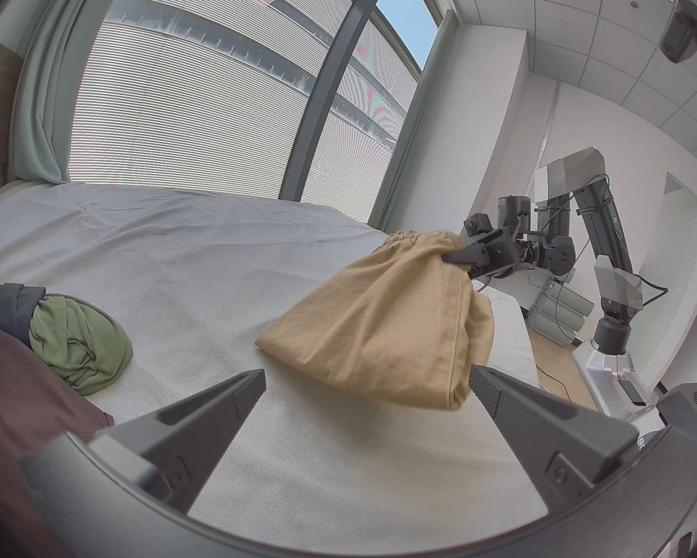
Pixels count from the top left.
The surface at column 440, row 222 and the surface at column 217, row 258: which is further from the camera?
the surface at column 440, row 222
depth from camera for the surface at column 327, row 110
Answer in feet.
3.9 ft
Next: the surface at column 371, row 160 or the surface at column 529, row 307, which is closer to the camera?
the surface at column 371, row 160
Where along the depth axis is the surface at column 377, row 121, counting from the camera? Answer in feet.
5.2 ft
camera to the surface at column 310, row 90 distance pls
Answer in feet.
3.8 ft
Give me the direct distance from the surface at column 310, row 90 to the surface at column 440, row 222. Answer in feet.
5.1 ft
